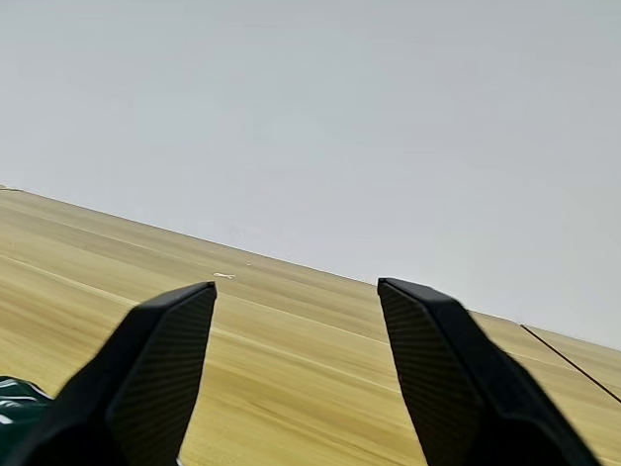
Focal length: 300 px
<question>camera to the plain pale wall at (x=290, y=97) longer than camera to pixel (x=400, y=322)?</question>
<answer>yes</answer>
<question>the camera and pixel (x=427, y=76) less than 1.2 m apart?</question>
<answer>yes</answer>
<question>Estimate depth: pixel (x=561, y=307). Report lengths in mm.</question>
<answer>509 mm</answer>
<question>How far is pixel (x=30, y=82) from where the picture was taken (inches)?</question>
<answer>27.2 in</answer>
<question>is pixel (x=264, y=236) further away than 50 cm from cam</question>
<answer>yes</answer>
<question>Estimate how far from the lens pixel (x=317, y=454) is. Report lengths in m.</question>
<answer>0.186 m</answer>
